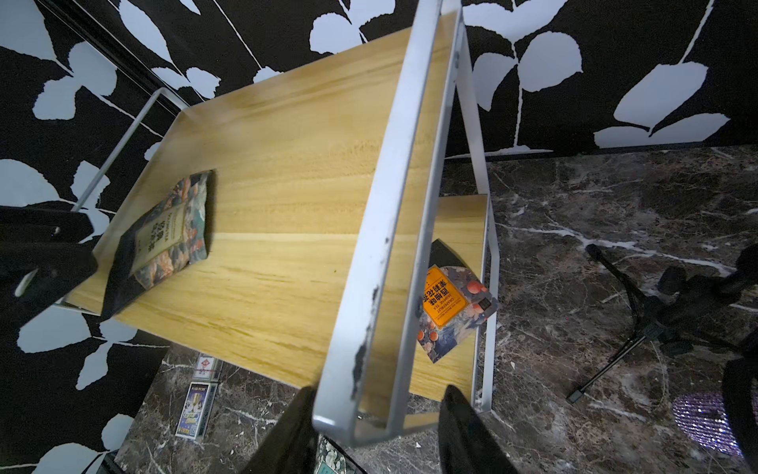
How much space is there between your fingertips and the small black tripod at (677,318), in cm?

30.6 centimeters

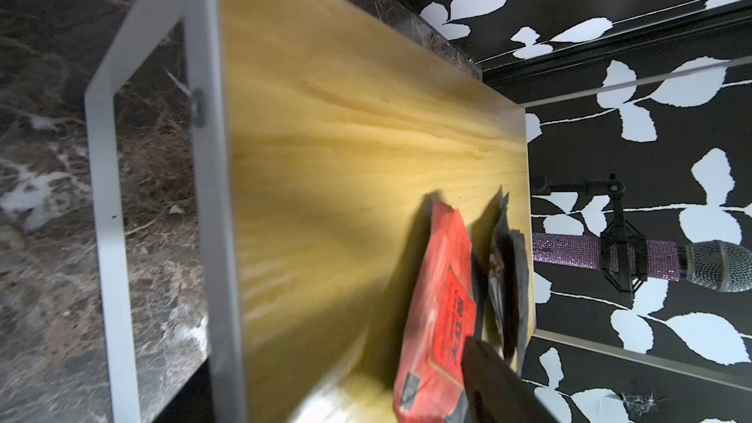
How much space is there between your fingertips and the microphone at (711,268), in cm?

42.0 centimeters

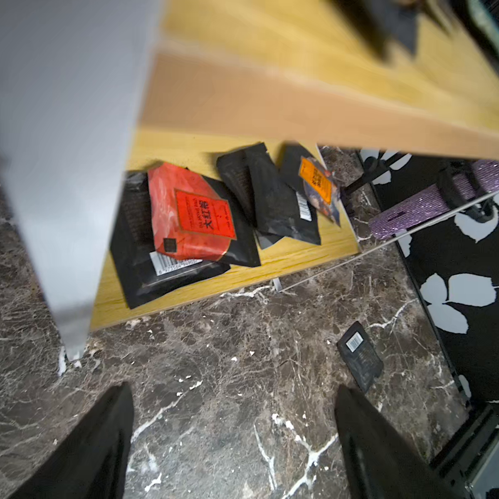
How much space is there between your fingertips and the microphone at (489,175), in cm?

39.7 centimeters

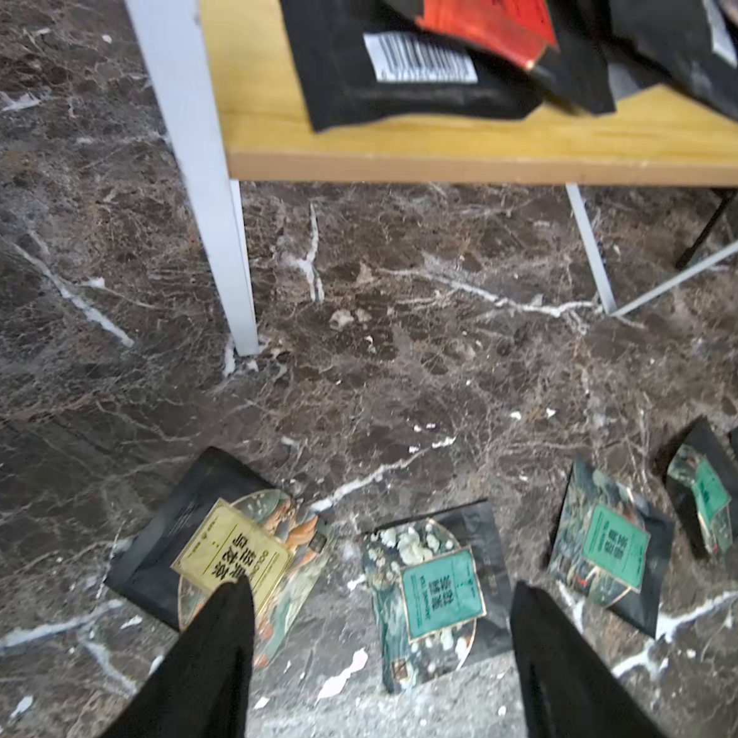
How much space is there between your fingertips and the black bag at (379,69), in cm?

13.7 centimeters

